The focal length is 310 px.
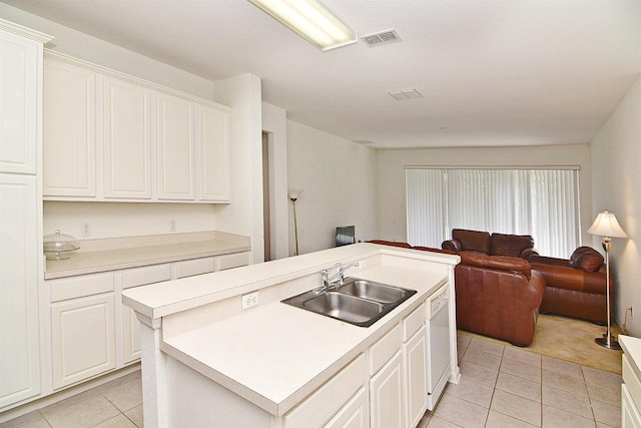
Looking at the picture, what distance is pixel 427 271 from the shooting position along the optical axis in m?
2.46

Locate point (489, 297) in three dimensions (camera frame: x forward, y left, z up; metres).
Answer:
(3.20, -1.75, -0.86)

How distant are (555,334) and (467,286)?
114 cm

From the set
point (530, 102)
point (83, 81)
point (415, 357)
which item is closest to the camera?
point (415, 357)

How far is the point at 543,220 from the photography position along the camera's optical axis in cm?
629

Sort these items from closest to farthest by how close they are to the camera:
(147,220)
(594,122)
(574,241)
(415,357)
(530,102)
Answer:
(415,357) → (147,220) → (530,102) → (594,122) → (574,241)

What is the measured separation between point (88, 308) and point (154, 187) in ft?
3.76

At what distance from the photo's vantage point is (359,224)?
23.1 ft

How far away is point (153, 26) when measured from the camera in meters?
2.42

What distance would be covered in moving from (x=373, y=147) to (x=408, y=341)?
20.9 ft

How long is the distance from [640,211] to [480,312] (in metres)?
1.74

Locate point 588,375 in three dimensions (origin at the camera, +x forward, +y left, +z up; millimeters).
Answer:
(2592, -2252, -1356)

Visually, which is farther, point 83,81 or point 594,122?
point 594,122

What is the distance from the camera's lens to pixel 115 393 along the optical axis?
89.4 inches

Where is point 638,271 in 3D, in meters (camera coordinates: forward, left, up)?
(2.96, -3.06, -0.55)

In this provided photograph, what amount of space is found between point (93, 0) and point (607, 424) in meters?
4.45

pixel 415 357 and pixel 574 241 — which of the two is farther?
pixel 574 241

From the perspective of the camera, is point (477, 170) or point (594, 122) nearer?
point (594, 122)

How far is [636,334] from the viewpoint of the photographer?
9.97ft

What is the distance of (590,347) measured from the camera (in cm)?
308

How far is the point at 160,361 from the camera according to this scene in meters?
1.26

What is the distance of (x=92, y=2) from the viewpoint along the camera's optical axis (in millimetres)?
2154

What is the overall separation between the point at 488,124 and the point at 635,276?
2.77 metres
